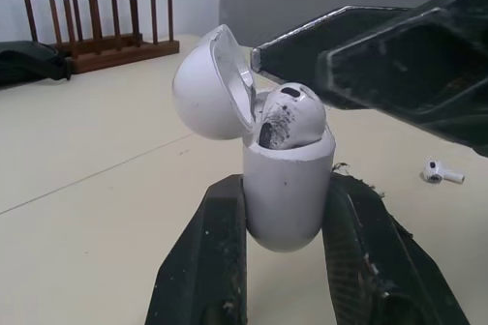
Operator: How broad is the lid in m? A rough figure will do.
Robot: 0.02 m
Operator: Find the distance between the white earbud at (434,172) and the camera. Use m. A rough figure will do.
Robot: 0.28 m
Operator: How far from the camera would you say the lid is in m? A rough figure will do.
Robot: 0.08 m
